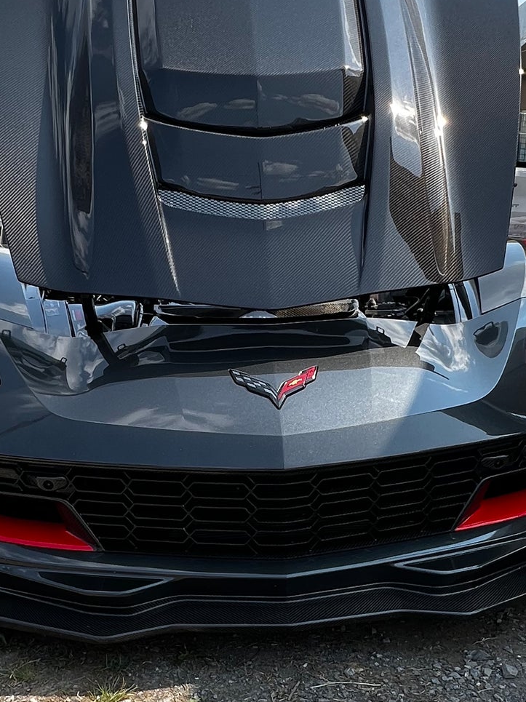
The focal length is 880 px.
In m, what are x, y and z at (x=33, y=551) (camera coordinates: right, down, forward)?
(-0.47, 0.41, 1.78)

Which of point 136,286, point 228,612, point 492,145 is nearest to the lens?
point 228,612

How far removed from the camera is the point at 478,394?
1.84 metres

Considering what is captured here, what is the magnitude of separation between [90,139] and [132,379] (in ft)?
2.57

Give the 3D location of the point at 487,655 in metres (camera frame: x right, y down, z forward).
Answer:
(0.47, 0.63, 1.78)

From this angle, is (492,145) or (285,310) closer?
(285,310)

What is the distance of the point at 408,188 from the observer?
2.29 m

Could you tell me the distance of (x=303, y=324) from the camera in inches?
79.8

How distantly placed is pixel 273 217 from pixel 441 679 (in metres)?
1.14

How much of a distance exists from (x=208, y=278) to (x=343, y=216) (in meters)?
0.39

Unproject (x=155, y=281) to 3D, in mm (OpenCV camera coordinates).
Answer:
(-247, -158, 2055)

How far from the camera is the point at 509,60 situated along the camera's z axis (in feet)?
8.32

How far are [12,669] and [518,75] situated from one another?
2018 mm

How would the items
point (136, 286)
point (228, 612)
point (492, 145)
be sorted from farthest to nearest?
point (492, 145) → point (136, 286) → point (228, 612)

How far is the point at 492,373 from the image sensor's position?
1.89m

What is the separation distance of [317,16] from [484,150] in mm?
595

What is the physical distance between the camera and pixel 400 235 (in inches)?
86.6

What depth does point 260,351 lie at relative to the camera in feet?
6.29

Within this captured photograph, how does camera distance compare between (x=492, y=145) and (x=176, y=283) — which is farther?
(x=492, y=145)

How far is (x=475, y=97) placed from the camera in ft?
8.20

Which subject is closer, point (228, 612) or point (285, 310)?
point (228, 612)

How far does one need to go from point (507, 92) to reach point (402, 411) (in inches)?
46.2

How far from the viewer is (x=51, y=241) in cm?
219
